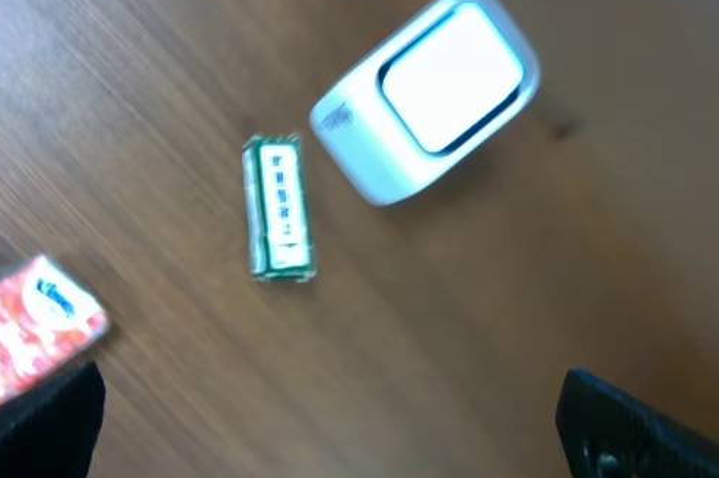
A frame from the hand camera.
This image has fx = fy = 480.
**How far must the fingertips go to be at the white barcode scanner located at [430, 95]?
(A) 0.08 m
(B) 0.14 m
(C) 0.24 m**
C

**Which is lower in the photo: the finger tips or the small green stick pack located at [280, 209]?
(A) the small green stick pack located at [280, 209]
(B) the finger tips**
B

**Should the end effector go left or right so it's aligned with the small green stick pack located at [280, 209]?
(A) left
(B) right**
A

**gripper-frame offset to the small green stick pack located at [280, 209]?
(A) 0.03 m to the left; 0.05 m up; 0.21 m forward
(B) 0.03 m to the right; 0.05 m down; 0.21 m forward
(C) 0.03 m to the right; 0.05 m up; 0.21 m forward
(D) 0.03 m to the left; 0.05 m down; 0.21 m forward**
D

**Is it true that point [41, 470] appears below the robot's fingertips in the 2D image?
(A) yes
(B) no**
A

